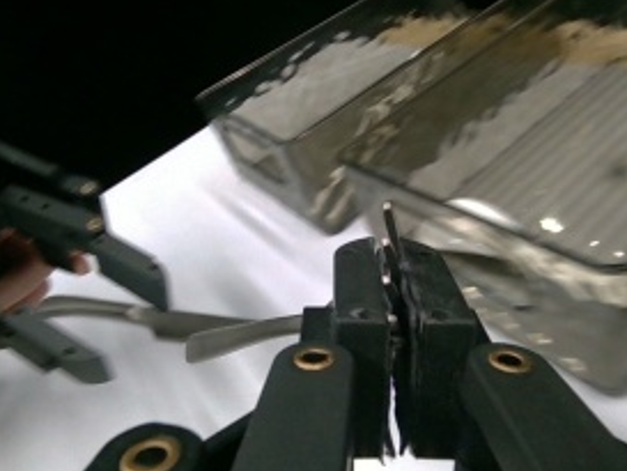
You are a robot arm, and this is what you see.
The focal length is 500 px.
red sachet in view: no
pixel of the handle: 226,331
